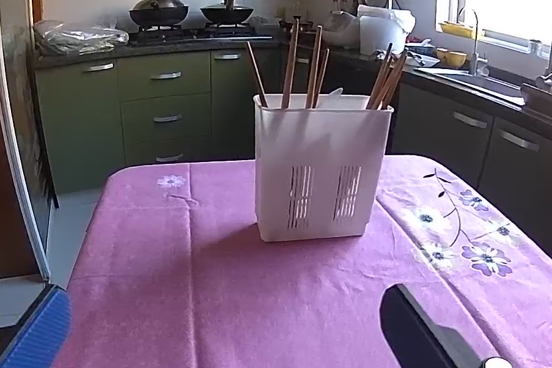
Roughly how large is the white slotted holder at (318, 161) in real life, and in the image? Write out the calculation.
Actual size ≈ 16.2 cm
Edges: (322, 96), (324, 237)
Size in pixels = √((324 − 322)² + (237 − 96)²) = 141 px
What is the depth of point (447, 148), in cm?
102.5
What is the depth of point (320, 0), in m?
2.167
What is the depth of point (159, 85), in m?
1.797
